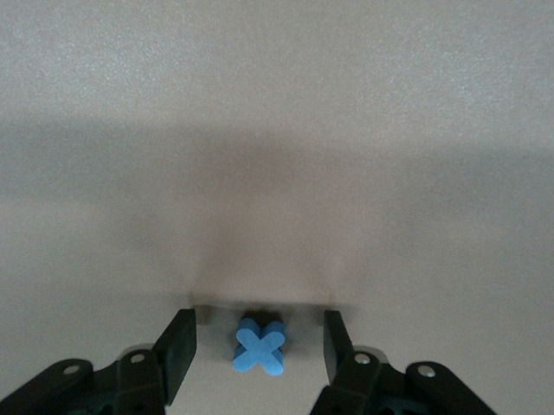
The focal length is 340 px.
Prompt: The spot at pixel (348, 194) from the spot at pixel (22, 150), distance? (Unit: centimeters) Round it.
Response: 14 centimeters

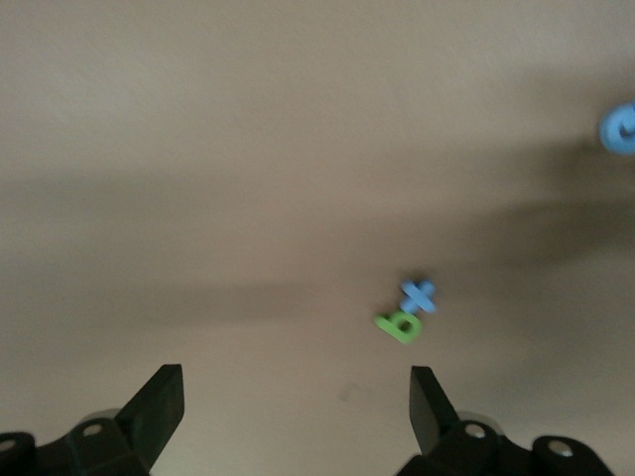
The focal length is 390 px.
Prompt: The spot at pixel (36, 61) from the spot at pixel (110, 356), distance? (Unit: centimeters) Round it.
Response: 22 centimeters

